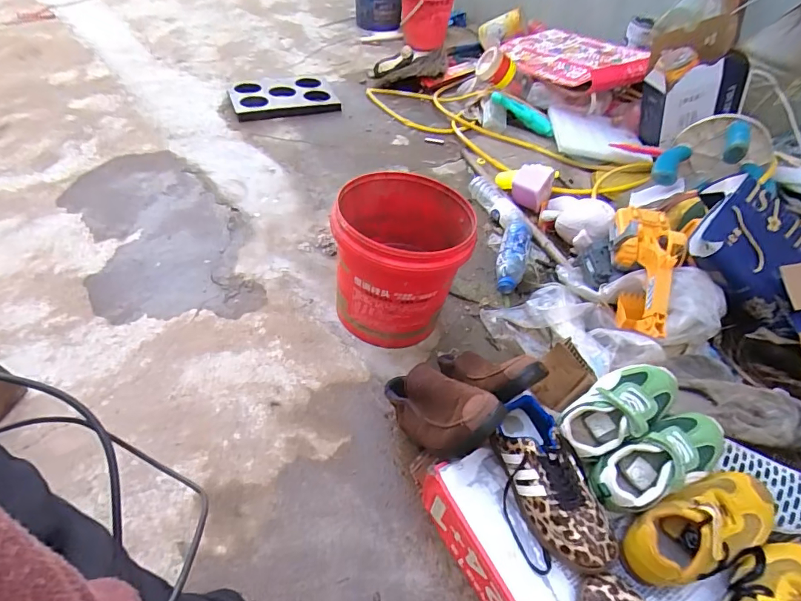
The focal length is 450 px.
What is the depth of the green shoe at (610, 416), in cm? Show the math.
Edge pixels: (571, 445), (669, 370)
True size parallel to the image plane ≈ 17.2 cm
Apparent size = √((669 - 571)² + (445 - 370)²) = 123 px
Depth = focal length × true size / apparent size = 450 × 17.2 / 123 = 62.9 cm
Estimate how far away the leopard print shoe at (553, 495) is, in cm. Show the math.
Edge pixels: (508, 402), (598, 573)
True size parallel to the image plane ≈ 24.8 cm
Apparent size = √((598 - 508)² + (573 - 402)²) = 193 px
Depth = focal length × true size / apparent size = 450 × 24.8 / 193 = 57.8 cm
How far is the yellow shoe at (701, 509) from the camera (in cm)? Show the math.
Edge pixels: (629, 572), (767, 489)
True size parallel to the image plane ≈ 19.8 cm
Apparent size = √((767 - 629)² + (572 - 489)²) = 161 px
Depth = focal length × true size / apparent size = 450 × 19.8 / 161 = 55.3 cm
